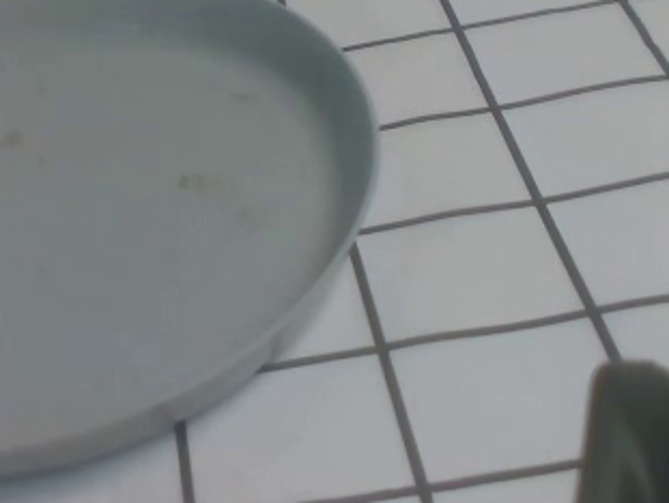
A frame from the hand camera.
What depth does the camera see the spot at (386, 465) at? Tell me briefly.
0.282 m or so.
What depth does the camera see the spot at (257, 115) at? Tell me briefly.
0.371 m or so.
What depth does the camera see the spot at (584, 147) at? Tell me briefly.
0.356 m or so.
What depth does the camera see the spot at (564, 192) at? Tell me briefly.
0.342 m or so.
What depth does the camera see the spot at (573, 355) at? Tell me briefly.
0.302 m or so.
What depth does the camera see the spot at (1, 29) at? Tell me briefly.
0.409 m or so.
